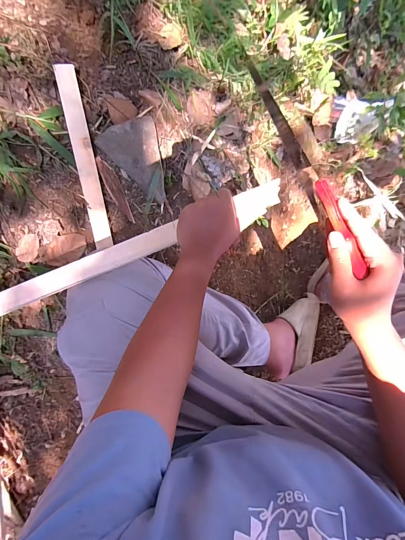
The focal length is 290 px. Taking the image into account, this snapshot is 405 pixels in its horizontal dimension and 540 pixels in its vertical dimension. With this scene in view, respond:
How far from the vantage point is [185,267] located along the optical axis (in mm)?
454

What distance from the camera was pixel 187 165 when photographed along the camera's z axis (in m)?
0.670

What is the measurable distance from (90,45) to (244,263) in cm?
59.1

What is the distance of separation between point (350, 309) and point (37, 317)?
0.659m

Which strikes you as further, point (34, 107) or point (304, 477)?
point (34, 107)

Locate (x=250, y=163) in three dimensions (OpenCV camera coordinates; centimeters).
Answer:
(12.9, -28.5, 77.9)

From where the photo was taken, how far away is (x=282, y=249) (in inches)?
35.90

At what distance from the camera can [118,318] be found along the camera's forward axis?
48.7 centimetres

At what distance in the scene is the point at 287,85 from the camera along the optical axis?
0.766m

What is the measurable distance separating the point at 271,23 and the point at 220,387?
880 mm

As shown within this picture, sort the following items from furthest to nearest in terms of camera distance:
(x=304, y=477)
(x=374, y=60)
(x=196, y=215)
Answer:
(x=374, y=60), (x=196, y=215), (x=304, y=477)

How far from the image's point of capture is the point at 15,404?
758mm

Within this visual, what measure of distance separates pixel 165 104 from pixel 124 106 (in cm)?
8.9

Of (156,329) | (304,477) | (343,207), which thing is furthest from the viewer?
(156,329)

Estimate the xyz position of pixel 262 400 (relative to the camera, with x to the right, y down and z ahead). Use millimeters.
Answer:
(91, 198, 442)

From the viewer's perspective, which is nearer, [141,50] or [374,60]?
[141,50]

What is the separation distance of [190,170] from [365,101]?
730mm

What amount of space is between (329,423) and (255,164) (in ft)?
2.068

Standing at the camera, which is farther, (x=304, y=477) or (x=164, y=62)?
(x=164, y=62)

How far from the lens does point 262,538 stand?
0.746 ft

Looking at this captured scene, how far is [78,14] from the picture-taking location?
1.907ft

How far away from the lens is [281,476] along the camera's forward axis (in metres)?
0.299

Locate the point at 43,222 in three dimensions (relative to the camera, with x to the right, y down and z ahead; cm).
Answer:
(-34.8, -10.4, 63.6)
